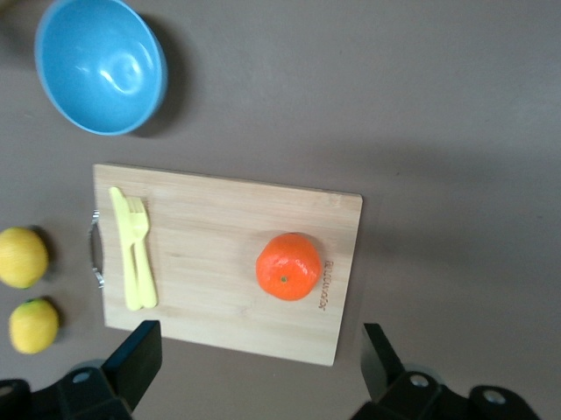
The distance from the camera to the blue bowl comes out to thirty-seven centimetres.
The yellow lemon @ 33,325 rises four centimetres from the table.
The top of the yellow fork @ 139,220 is two centimetres above the table.
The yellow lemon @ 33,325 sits forty-seven centimetres from the camera.
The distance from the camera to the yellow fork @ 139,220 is forty-two centimetres.
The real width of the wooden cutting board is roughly thirty-two centimetres.
